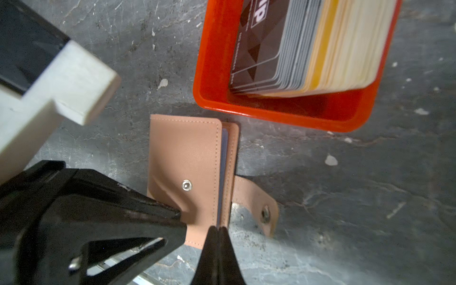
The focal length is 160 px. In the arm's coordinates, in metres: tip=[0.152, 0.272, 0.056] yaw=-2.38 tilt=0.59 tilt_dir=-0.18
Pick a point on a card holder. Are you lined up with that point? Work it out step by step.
Card holder: at (186, 139)
Where the gripper would land: (236, 206)
Error right in the picture ≈ -0.036 m
Error up in the picture ≈ 0.054 m
Picture right, in the arm's axes = (cos(yaw), sin(yaw)) = (cos(-2.38), sin(-2.38)) = (-0.724, -0.690)
Picture up, in the arm's axes = (-sin(yaw), cos(yaw)) = (0.690, -0.724)
Move = error right · picture right + error up · picture up = -0.036 · (-0.724, -0.690) + 0.054 · (0.690, -0.724) = (0.063, -0.014) m
Goal = tip + move = (0.152, 0.272) + (0.063, -0.014) = (0.215, 0.258) m
Length of the move = √(0.063² + (-0.014)²) = 0.065 m
Lined up (within 0.02 m)? 0.065 ≥ 0.02, so no
